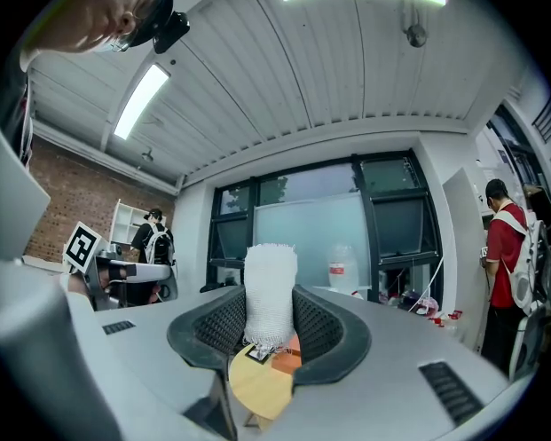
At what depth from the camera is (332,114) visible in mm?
1378

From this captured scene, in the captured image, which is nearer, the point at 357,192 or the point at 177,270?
the point at 357,192

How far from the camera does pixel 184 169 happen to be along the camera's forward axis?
2387mm

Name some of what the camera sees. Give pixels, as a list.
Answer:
- table [257, 389]
- orange box [290, 357]
- roll [270, 293]

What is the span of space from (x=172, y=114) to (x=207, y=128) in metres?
0.52

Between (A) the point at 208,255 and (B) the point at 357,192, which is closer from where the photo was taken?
(B) the point at 357,192

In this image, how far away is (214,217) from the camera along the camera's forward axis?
8.014ft

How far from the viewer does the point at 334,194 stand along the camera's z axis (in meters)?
1.77

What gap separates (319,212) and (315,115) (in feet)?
4.22

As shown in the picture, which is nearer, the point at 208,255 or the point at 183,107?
the point at 183,107

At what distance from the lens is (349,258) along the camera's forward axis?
1025mm

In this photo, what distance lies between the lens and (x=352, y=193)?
5.433 ft

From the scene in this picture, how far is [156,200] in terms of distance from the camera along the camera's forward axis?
2331 millimetres

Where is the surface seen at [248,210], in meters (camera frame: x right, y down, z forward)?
(-0.429, -0.157, 2.122)

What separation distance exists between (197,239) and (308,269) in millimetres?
1886

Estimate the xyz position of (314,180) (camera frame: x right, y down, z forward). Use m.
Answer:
(0.589, -0.601, 1.929)

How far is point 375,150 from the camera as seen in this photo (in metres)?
1.51

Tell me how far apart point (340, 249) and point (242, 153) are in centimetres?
199.1
